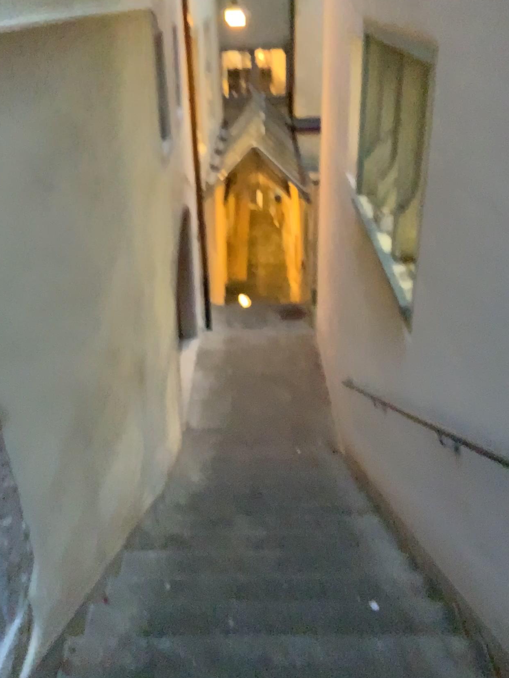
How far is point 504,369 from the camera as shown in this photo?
2.27 metres

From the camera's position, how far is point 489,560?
7.98ft

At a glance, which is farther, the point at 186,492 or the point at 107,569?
the point at 186,492

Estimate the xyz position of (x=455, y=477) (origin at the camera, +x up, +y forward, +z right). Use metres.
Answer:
(-0.59, 2.86, 0.85)

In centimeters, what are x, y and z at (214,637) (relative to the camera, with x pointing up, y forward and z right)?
(-117, 264, -16)

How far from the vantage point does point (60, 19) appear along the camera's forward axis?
2552 mm

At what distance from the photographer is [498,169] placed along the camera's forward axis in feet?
7.26

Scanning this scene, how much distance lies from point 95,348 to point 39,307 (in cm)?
80

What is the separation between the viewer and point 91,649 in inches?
101

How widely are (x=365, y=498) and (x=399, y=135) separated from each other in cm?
252

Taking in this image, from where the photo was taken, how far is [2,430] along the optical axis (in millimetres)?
1993

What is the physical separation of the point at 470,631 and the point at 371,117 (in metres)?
3.21

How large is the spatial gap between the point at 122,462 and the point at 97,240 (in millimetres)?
1357

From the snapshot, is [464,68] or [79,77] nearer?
[464,68]

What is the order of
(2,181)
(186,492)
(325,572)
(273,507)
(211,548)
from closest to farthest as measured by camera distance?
(2,181)
(325,572)
(211,548)
(273,507)
(186,492)

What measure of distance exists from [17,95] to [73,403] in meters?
1.23

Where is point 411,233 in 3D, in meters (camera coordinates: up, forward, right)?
(0.65, 4.11, 0.98)

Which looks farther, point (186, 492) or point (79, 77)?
point (186, 492)

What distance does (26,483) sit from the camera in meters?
2.21

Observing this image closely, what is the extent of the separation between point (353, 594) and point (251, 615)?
1.78 ft

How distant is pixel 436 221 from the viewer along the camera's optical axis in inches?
118

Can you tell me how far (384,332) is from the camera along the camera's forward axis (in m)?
4.21

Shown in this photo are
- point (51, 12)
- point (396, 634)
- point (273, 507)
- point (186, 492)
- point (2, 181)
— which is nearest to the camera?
point (2, 181)
